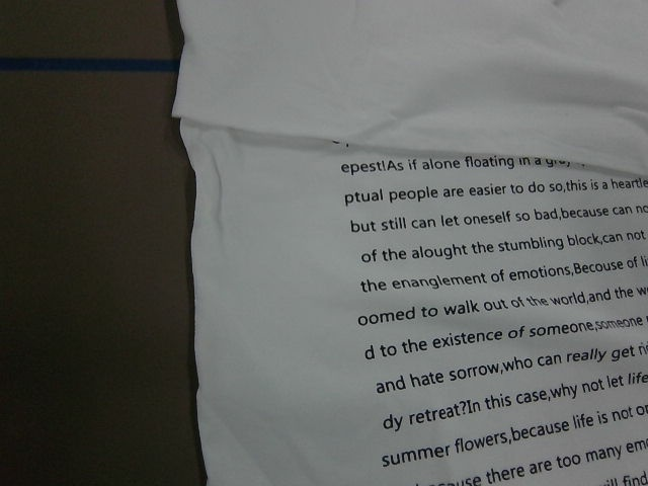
**Question:** What's the distance from my viewpoint to pixel (x=14, y=79)? No need to be exact.
**Answer:** 306 mm

**Question:** What's the z-distance of pixel (x=347, y=260) from the camera? No need to be exact.
**Answer:** 321 mm

**Question:** I'd like the distance from the camera to pixel (x=360, y=235). No need to be exact.
**Answer:** 329 mm

**Question:** Tell me how far it is between pixel (x=360, y=235) and pixel (x=14, y=79). No need to be exact.
**Answer:** 251 mm

**Question:** What depth would a depth sensor at the camera report for pixel (x=237, y=126)? No need to be exact.
**Answer:** 328 mm

**Question:** Tell me the distance from the viewpoint to pixel (x=308, y=120). No need to be exact.
**Answer:** 340 mm

**Question:** How far does pixel (x=164, y=194) lie from the point of view of this shot? No need to be exact.
**Answer:** 308 mm

**Question:** How far back from the lens is pixel (x=238, y=311)? No need to be exact.
**Answer:** 297 mm

